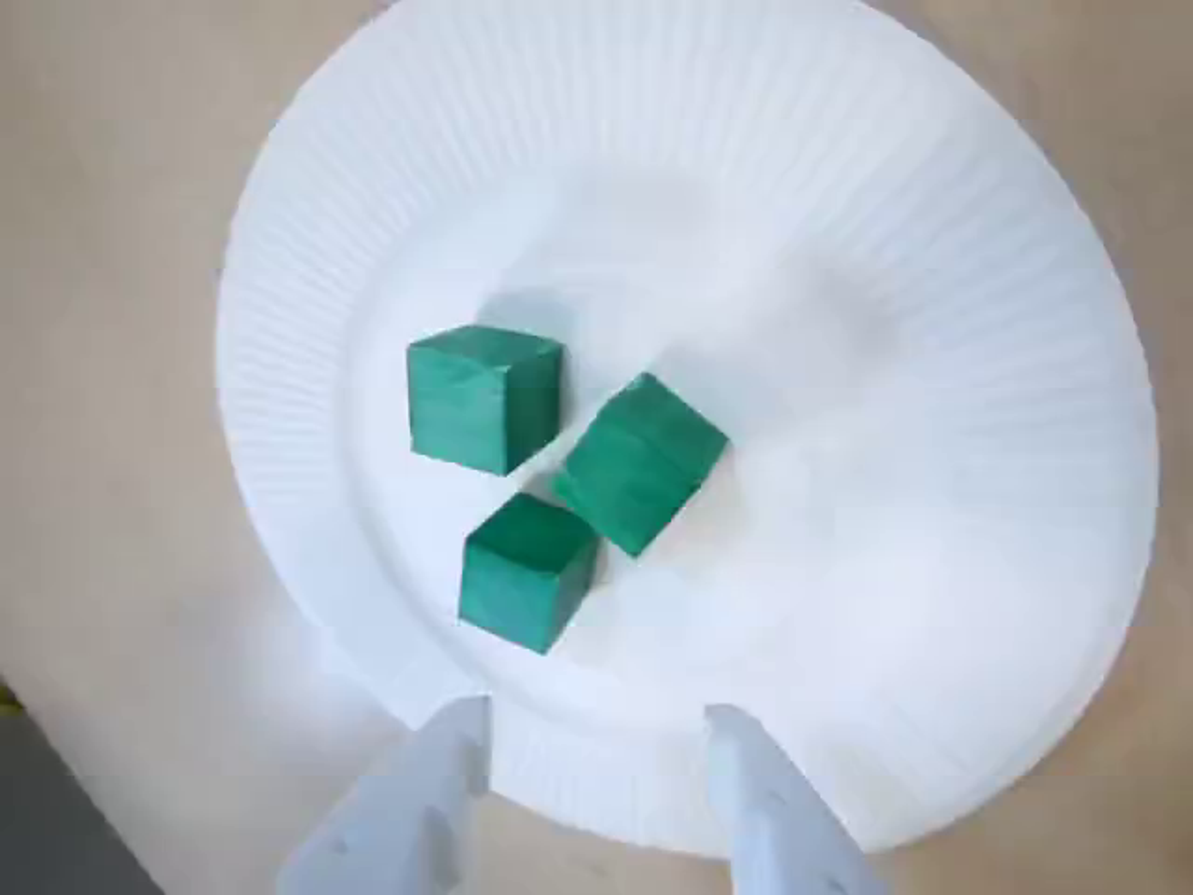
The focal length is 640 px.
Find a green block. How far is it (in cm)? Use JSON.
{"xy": [481, 383], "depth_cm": 12.7}
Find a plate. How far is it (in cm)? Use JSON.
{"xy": [780, 275], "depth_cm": 12.2}
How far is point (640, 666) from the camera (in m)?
0.170
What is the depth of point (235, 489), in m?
0.219
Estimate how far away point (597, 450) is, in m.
0.126
